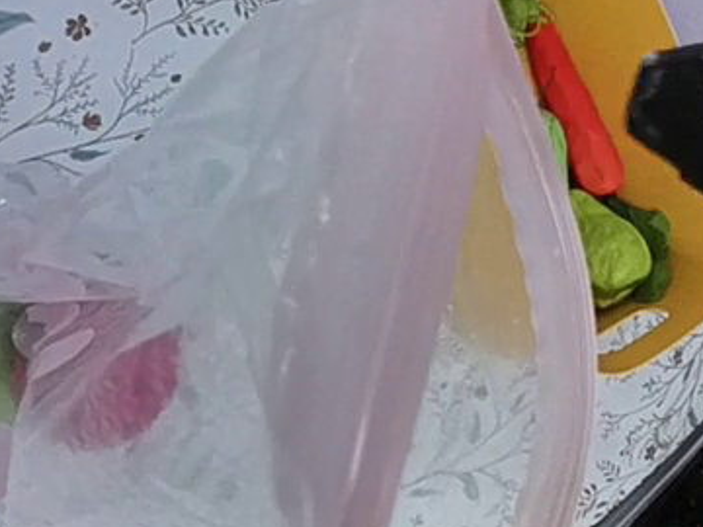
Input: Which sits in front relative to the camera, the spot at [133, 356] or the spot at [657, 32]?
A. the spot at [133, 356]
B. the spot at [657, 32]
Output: A
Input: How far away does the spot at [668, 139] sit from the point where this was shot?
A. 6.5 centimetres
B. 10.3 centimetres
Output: B
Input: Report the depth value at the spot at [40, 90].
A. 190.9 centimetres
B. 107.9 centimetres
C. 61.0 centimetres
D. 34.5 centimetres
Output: D
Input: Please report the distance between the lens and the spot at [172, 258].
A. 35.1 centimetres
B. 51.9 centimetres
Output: A
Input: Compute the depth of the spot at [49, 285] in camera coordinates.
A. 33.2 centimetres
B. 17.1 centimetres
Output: A
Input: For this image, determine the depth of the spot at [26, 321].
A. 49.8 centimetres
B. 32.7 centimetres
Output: B
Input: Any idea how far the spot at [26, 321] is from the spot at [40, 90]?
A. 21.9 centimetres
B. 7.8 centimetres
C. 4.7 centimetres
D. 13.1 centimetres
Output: D
